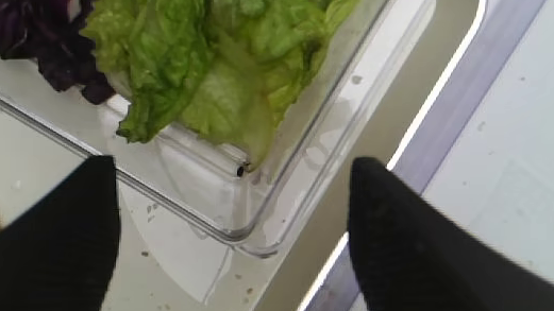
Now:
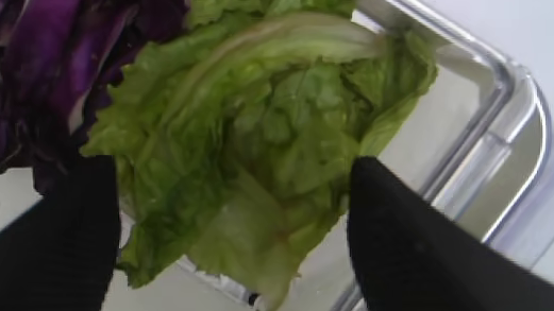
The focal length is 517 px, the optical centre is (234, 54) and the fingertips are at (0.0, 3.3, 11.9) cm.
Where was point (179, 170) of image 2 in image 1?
[167, 40]
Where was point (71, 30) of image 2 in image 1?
out of view
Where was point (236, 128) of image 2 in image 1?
[216, 1]
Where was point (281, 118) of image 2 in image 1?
out of view
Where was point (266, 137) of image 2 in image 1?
[243, 9]
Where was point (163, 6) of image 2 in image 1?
out of view
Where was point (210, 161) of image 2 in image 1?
[194, 29]
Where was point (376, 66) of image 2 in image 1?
out of view
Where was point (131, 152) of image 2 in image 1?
[124, 36]
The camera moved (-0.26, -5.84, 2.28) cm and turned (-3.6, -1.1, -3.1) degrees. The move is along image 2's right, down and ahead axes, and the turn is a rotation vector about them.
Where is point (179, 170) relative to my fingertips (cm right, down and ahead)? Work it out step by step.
Match in image 1: (167, 40)
Lens distortion: small
Without the rotation = (167, 40) rotated by (3.6, 1.1, 3.1) degrees = (179, 4)
Parallax in y = 4 - 170 = -166 px
Pixels from centre = 4 - 54 = -50 px
Depth = (focal length · move down - pixels from centre · move ahead) / parallax = (517 · (-5.84) - (-50) · 2.28) / (-166) = (-3019.28 - (-114)) / (-166) = -2905.28 / (-166) = 17.5 cm
Right of the camera = (x - centre x) · depth / focal length = (179 - 234) · 17.5 / 517 = -1.9 cm
Down from the camera = (y - centre y) · depth / focal length = (170 - 54) · 17.5 / 517 = 3.9 cm
From the fingertips = (right, down, depth) - fingertips = (-1.9, 3.9, 17.5) - (0.0, 3.3, 11.9) = (-1.9, 0.6, 5.6) cm
Between the fingers? no
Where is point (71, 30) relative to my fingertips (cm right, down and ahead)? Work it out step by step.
Match in image 1: out of view, so can't triangulate
Depth ≈ 18.7 cm
Right of the camera = (x - centre x) · depth / focal length = (71 - 234) · 18.7 / 517 = -5.9 cm
Down from the camera = (y - centre y) · depth / focal length = (30 - 54) · 18.7 / 517 = -0.9 cm
From the fingertips = (right, down, depth) - fingertips = (-5.9, -0.9, 18.7) - (0.0, 3.3, 11.9) = (-5.9, -4.2, 6.8) cm
Between the fingers? no
